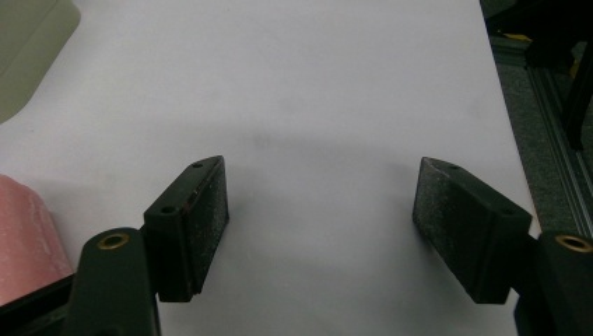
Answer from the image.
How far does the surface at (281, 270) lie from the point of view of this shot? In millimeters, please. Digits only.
97
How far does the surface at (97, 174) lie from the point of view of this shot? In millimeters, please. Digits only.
111
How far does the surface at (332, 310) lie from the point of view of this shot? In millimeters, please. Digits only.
92
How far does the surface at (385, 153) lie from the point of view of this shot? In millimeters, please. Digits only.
119
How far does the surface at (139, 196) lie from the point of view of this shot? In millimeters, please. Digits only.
107
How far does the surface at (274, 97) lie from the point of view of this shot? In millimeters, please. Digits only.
130
